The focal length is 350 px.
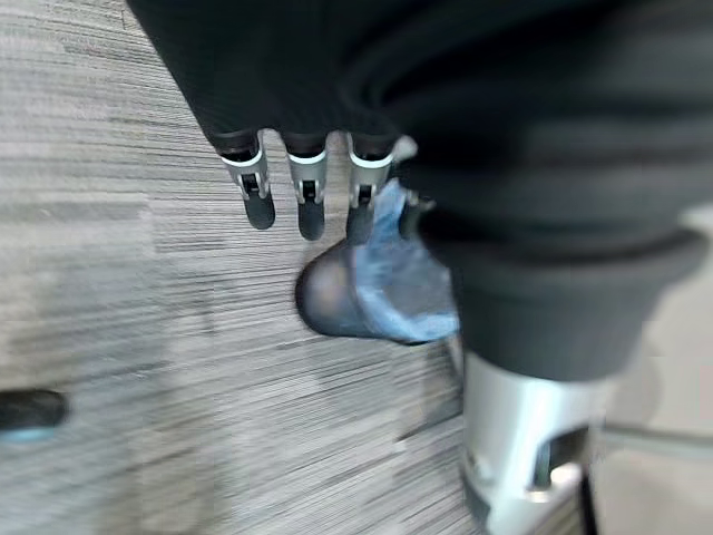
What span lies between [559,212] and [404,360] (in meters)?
0.742

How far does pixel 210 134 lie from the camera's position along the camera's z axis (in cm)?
11.1

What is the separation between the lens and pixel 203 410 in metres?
0.551

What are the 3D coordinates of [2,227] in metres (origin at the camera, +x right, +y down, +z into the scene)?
(-0.481, -0.080, 0.459)

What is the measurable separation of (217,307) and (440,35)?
0.594 meters

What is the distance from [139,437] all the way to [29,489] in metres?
0.129

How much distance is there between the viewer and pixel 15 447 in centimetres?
43.6

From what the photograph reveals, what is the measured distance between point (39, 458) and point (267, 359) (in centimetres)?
31.5

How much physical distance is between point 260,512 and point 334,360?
274 millimetres

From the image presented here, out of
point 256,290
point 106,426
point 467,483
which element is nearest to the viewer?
point 467,483

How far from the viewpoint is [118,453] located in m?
0.490

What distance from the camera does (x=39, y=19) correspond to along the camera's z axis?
1.649 ft

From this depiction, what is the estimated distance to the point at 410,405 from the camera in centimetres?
75.9

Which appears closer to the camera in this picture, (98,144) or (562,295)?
(562,295)

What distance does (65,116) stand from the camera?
0.506 metres

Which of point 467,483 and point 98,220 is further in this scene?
point 98,220

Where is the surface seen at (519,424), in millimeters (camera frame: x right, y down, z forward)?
(30, 26, 68)

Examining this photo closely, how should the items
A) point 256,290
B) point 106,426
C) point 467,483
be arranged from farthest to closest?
point 256,290
point 106,426
point 467,483

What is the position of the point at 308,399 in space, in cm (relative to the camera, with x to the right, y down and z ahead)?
(-10.4, 20.6, 64.1)

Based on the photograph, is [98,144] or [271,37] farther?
[98,144]

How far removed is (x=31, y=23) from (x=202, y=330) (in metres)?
0.514

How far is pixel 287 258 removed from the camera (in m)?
0.653

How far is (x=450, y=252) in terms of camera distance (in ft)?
0.197
